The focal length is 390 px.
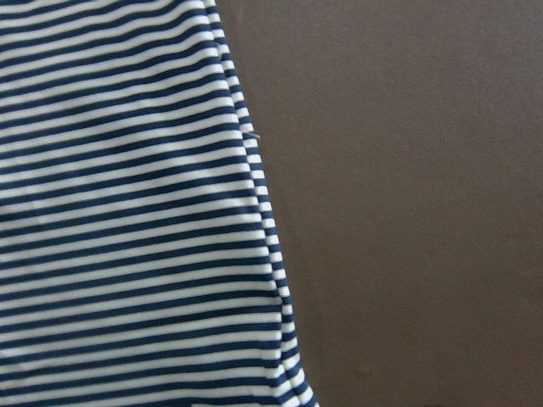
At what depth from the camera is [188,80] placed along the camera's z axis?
15.2cm

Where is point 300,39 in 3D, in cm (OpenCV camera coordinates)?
(1.1, -6.4, 15.4)

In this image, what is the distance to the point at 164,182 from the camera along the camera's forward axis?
152 millimetres

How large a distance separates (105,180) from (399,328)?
12.6cm

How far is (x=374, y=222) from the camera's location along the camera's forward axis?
14.8 cm

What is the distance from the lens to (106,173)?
0.508 feet

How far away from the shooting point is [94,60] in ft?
0.52

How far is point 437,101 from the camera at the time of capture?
0.15 metres

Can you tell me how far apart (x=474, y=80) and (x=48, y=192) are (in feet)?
0.56

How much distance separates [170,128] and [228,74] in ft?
0.10

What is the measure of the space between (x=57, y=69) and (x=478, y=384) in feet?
0.66

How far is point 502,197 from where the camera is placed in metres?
0.14

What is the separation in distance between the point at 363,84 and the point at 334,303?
0.277ft

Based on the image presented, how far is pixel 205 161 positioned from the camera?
5.94 inches

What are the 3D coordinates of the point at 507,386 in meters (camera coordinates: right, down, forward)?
(0.085, 0.067, 0.141)

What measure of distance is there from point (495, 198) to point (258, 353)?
10.4 cm

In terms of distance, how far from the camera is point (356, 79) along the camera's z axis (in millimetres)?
151

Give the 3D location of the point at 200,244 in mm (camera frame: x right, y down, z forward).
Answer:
(-27, 16, 149)
